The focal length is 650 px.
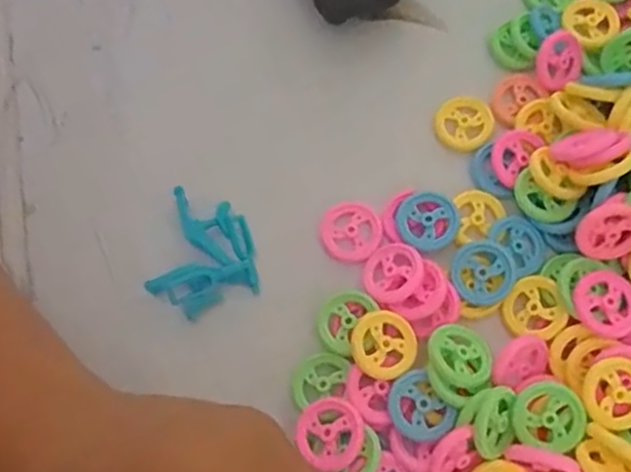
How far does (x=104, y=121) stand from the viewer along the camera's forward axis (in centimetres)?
35.0

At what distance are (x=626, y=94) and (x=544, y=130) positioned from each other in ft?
0.134

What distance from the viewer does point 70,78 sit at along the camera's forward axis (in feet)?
1.159

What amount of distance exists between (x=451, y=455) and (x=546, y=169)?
0.136 metres

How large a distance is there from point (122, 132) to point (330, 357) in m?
0.164

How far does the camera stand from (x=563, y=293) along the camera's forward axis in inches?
11.28

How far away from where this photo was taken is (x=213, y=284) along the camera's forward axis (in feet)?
0.996

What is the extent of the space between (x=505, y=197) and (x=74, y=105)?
229 mm

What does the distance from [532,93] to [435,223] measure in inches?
3.58

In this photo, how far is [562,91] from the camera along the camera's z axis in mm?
316

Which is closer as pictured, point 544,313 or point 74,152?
point 544,313

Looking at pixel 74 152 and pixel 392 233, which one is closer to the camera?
pixel 392 233

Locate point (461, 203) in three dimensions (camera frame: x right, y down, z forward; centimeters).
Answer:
(7.2, -1.6, 31.2)

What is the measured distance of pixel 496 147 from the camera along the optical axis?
1.024ft

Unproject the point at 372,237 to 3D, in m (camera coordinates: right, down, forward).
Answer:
(0.028, 0.001, 0.311)

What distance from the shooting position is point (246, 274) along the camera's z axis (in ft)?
1.009

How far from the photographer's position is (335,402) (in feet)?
0.906

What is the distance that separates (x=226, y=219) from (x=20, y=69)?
14.4 centimetres

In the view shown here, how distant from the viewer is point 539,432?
26.9 cm

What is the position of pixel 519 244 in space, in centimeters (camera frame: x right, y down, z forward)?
(9.7, 0.4, 30.1)
